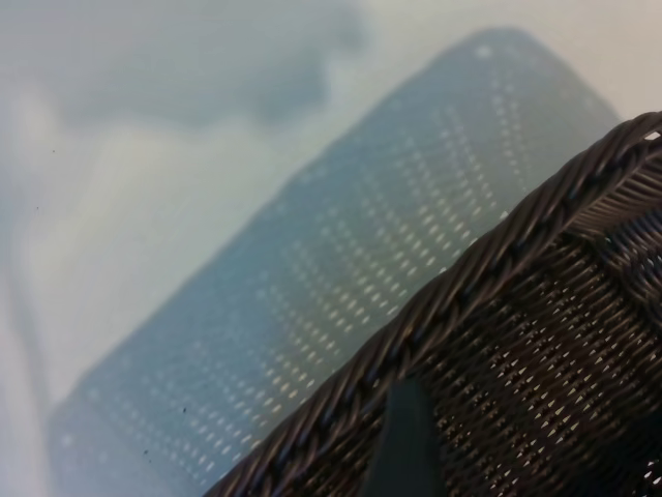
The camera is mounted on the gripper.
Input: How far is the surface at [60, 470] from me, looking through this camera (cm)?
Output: 23.9 centimetres
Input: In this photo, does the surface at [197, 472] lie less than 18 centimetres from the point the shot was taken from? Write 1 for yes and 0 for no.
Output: 0
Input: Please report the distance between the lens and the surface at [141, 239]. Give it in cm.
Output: 23.8 centimetres
